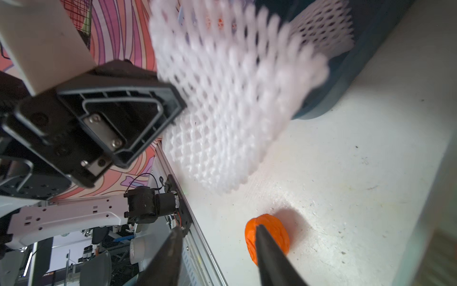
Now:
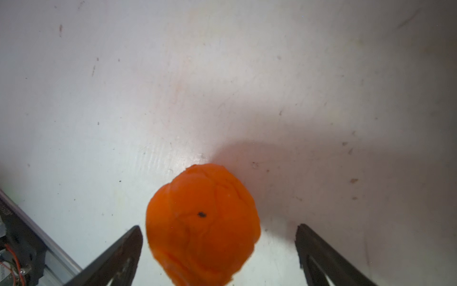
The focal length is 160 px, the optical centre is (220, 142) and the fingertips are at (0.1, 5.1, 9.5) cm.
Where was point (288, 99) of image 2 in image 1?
[315, 200]
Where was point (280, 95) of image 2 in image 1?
[311, 197]
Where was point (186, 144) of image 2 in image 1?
[265, 201]
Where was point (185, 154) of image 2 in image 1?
[264, 204]
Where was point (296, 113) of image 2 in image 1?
[318, 208]
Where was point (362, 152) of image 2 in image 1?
[348, 240]
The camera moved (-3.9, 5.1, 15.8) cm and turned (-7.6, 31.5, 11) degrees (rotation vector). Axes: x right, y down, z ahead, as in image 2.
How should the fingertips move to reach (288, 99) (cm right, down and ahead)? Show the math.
Same point in image 1: (315, 200)
Lens distortion: small
Corrected for the turn = (315, 200) rotated by (7.6, -31.5, -11) degrees = (222, 162)
Parallax in x = 222 − 288 = -66 px
Pixels from centre = 222 − 220 = 2 px
Depth = (focal length × move right − pixels from centre × move ahead) / parallax = (160 × (-3.9) − 2 × 15.8) / (-66) = (-624 − 31.6) / (-66) = -655.6 / (-66) = 9.9 cm
Right of the camera ≈ 4.2 cm
Down from the camera ≈ -2.5 cm
From the fingertips = (right, down, depth) − fingertips = (4.2, -2.5, 9.9) − (0.1, 5.1, 9.5) = (4.1, -7.6, 0.4) cm
Would the fingertips close on that exact spot? no
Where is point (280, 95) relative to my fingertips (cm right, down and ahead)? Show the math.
Same point in image 1: (311, 197)
Lens distortion: small, but non-square pixels can throw off triangulation
Depth ≈ 9.9 cm
Right of the camera ≈ 3.7 cm
Down from the camera ≈ -2.7 cm
From the fingertips = (right, down, depth) − fingertips = (3.7, -2.7, 9.9) − (0.1, 5.1, 9.5) = (3.6, -7.8, 0.4) cm
Would the fingertips close on that exact spot? no
